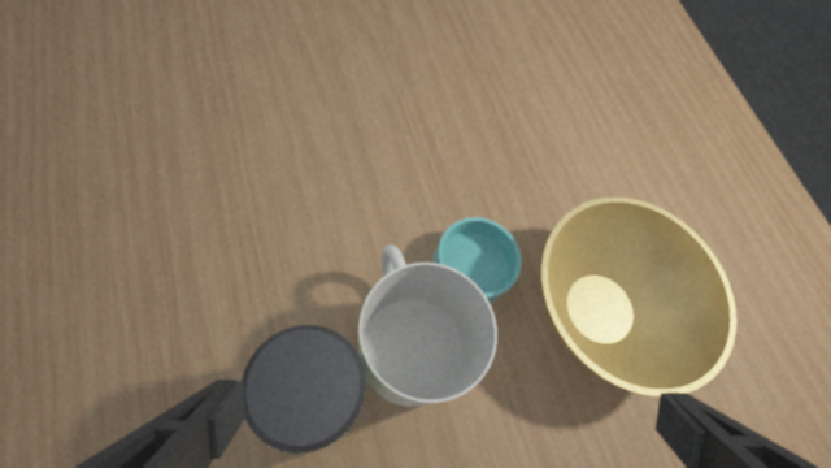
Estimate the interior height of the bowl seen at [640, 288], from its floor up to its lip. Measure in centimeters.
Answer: Approximately 6.5 cm
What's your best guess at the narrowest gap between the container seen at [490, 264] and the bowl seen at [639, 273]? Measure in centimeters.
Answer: Approximately 2.0 cm
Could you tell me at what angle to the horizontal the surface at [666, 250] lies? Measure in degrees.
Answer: Approximately 57 deg
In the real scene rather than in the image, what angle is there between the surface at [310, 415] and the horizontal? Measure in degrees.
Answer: Approximately 0 deg
